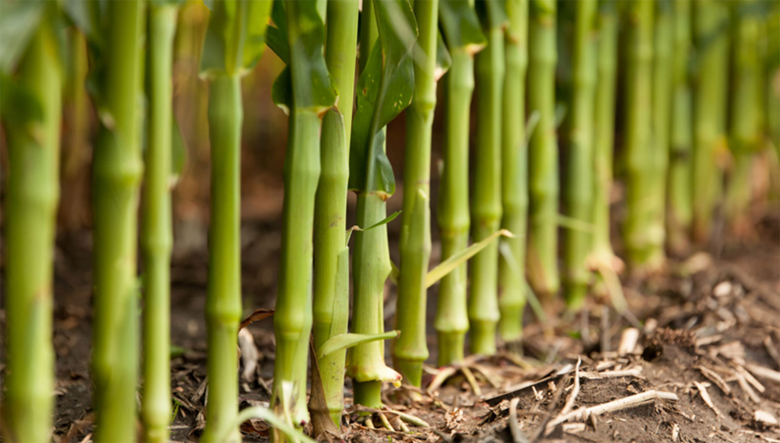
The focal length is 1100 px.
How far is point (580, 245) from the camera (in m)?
1.072
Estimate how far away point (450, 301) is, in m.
0.851
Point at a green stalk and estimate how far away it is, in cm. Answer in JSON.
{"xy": [456, 210], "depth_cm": 83.3}
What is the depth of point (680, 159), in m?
1.221
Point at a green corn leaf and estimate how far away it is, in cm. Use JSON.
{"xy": [462, 257], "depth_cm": 80.6}
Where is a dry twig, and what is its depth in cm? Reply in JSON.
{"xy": [612, 406], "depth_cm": 73.3}
